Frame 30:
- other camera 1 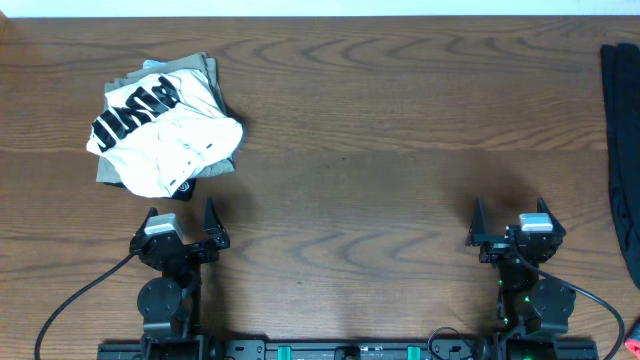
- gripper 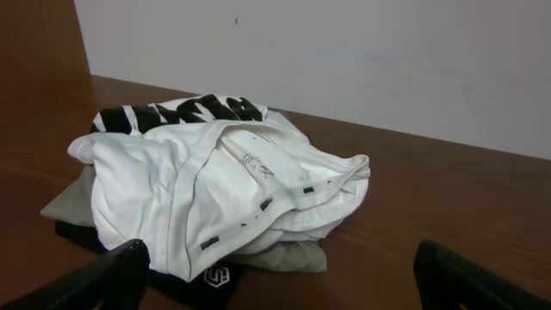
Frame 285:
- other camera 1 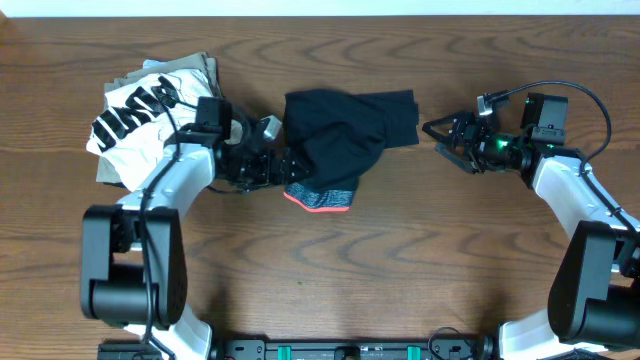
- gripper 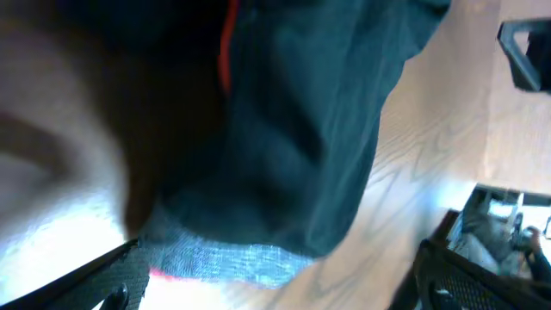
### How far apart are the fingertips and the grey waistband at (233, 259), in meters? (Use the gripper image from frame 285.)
0.030 m.

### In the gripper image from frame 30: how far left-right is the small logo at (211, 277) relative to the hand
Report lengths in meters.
Left 0.056 m.

